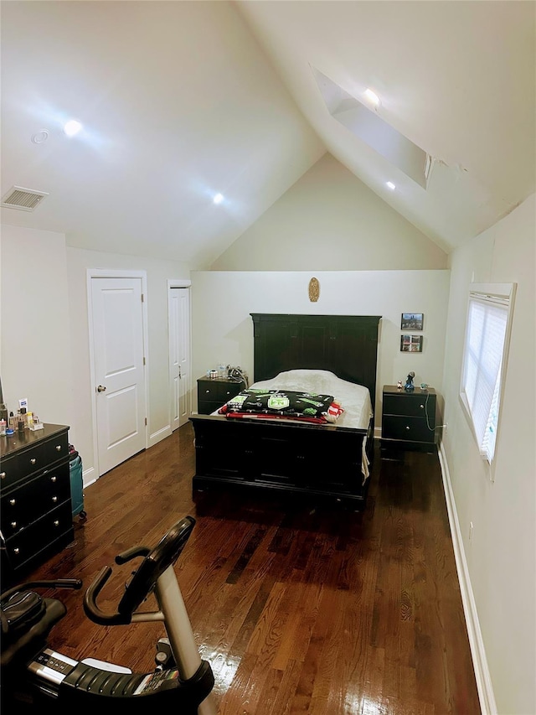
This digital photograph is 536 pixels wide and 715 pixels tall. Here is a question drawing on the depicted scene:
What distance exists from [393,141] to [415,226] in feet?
8.61

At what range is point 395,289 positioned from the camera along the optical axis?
219 inches

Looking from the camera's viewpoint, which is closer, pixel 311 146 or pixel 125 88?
pixel 125 88

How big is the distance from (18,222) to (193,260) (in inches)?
117

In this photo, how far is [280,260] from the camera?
6262 mm

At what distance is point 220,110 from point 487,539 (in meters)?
3.31

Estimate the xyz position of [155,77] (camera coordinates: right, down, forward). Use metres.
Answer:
(-0.67, -1.67, 2.70)

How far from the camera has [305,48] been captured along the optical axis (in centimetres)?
219

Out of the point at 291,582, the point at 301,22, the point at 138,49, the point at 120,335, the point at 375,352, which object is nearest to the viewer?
the point at 301,22

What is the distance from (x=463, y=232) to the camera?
3.66m

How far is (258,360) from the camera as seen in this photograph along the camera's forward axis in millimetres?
6184

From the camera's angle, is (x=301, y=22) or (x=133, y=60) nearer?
(x=301, y=22)

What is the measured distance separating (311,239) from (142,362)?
2754 millimetres

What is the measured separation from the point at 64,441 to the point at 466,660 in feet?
9.45

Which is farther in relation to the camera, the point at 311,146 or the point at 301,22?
the point at 311,146

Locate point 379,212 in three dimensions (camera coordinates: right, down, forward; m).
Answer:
(1.42, -1.84, 5.78)

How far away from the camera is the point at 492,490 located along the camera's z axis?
2.27 metres

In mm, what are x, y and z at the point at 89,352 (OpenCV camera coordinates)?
(-1709, -48, 4336)

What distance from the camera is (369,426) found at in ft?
16.4

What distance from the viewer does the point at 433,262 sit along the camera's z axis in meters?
5.71

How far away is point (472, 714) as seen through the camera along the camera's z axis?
81.9 inches

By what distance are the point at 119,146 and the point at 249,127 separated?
49.8 inches

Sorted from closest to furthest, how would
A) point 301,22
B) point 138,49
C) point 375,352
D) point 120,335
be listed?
1. point 301,22
2. point 138,49
3. point 120,335
4. point 375,352
